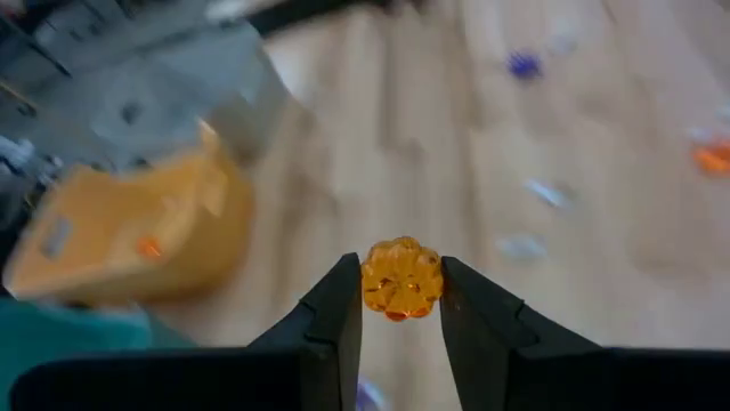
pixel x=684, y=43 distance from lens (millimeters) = 292
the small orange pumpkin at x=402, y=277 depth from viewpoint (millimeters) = 97
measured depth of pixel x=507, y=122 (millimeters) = 316
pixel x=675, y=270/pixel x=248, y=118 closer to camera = pixel x=675, y=270
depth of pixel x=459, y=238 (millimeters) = 277
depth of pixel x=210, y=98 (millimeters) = 520
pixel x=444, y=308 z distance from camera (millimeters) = 95
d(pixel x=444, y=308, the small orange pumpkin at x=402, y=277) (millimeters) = 13
